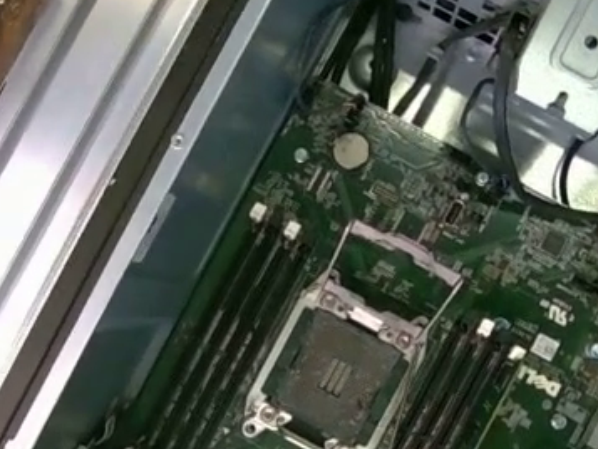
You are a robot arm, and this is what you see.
From the lens, the surface at (166, 161) is about twenty-three centimetres away.
The depth of the surface at (190, 89) is twenty-three centimetres.
The surface at (545, 87) has a depth from the camera of twenty-nine centimetres.
The estimated depth of the surface at (471, 364) from the camera is thirty-five centimetres.
Looking at the surface at (250, 250) and the surface at (22, 391), the one further back is the surface at (250, 250).
Along the camera's viewing axis, the surface at (419, 227) is thirty-seven centimetres out.
Straight-line distance, the surface at (22, 391) to the surface at (471, 364): twenty-three centimetres.
